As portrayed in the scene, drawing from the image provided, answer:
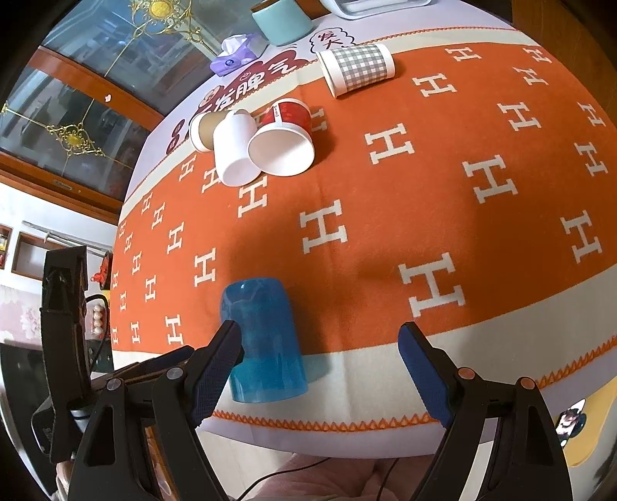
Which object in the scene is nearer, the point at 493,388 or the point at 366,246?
the point at 493,388

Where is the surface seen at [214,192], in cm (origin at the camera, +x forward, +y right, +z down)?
(32.3, -15.7, -11.0)

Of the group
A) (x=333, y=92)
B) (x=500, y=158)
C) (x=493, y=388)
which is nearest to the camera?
(x=493, y=388)

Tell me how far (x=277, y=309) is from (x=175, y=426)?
14.2 cm

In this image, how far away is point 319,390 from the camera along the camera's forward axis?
0.658 feet

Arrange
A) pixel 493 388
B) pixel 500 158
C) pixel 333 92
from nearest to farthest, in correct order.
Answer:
pixel 493 388
pixel 500 158
pixel 333 92

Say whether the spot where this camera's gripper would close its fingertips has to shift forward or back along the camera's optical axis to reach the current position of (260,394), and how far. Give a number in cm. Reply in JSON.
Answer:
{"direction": "forward", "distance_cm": 3.3}

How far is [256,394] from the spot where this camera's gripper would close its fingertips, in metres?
0.089

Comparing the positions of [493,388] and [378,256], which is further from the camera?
[378,256]

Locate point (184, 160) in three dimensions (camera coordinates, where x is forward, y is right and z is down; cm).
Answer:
(40.3, -28.1, -22.0)

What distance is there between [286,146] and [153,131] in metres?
0.812

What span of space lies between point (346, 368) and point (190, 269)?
0.845 feet

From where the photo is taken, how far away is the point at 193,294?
0.984 feet

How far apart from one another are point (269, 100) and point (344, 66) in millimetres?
172

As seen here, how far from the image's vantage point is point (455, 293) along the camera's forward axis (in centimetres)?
16.9

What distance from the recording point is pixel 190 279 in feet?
1.012

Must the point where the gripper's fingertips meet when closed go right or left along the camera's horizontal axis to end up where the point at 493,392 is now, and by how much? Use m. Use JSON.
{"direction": "right", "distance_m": 0.067}

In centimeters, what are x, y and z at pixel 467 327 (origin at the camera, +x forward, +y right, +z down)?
(15.9, 12.0, 5.1)

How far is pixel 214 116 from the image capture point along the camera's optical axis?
0.918 ft

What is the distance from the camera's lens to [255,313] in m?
0.183

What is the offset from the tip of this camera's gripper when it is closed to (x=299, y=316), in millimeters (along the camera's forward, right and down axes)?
(95, -20, 13)

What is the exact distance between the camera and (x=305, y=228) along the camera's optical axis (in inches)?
9.48

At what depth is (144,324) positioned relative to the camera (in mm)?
355

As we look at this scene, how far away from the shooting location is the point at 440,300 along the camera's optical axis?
0.571 ft

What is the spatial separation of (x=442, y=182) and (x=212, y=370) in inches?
8.89

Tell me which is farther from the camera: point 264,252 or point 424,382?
point 264,252

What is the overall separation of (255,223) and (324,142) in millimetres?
127
